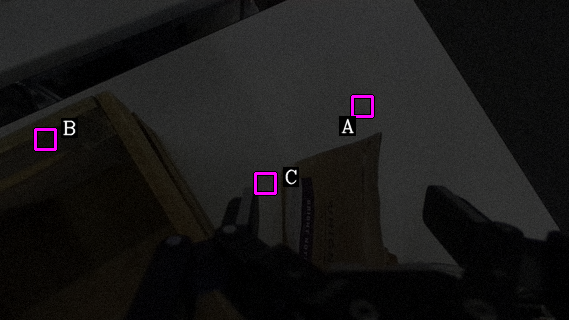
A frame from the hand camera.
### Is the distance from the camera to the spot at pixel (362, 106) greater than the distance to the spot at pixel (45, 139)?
Yes

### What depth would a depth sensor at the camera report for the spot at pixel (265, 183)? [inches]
I'd estimate 14.0 in.

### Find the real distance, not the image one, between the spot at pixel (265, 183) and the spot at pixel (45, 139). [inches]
Roughly 8.3 in in a straight line.

